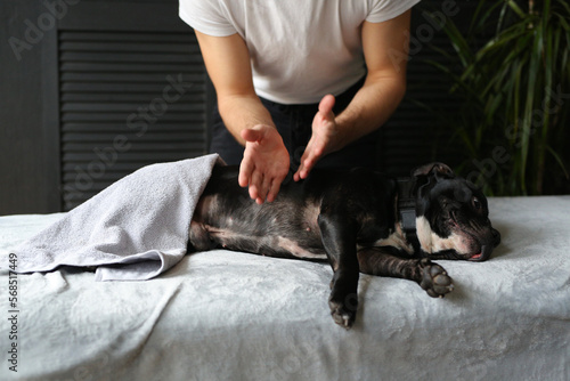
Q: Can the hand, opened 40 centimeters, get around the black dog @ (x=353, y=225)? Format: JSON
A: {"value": true}
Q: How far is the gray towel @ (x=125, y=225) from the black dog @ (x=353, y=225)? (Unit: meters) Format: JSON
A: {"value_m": 0.482}
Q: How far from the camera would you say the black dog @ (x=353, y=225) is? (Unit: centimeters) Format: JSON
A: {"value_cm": 166.4}
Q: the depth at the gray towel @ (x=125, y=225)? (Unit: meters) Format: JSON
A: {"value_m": 1.727}
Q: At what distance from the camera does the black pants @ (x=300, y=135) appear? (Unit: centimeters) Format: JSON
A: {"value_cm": 219.4}
